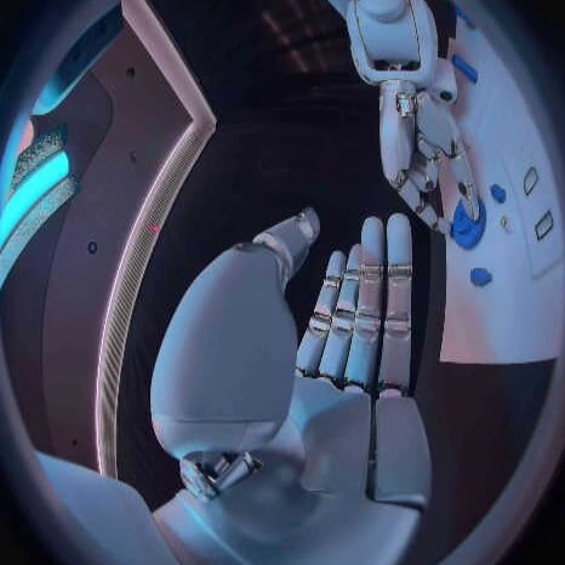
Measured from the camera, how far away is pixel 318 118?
0.94 metres

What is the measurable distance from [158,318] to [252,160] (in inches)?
43.37

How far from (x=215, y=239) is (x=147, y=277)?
73.8 cm

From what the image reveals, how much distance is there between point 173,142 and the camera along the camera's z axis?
3.787 feet

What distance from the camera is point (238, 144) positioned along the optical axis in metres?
1.15

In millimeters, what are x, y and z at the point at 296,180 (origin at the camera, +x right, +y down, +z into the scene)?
(79, -466, 854)

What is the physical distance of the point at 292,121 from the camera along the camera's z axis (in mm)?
1012

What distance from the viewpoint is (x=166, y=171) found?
1.14m

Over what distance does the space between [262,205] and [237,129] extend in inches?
37.23

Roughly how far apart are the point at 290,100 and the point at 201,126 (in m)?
0.98

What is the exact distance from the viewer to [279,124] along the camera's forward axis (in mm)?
1052

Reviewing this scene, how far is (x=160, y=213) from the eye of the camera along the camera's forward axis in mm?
1134

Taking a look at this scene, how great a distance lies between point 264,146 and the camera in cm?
102.7

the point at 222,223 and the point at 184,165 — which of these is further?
the point at 184,165

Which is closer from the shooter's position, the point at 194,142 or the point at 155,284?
the point at 155,284

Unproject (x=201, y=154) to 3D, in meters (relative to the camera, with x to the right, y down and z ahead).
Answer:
(-0.817, -1.032, 1.335)
